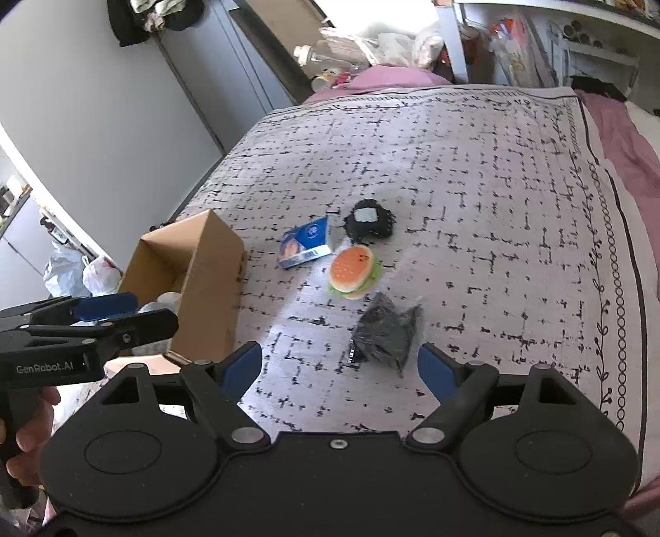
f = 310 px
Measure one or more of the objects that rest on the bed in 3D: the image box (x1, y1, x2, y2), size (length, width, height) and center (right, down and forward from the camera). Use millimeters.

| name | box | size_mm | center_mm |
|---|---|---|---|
| black plastic bag | [351, 292, 421, 374] | [60, 50, 43] | [52, 57, 259] |
| blue box | [278, 216, 333, 268] | [70, 47, 22] | [-30, -31, 380] |

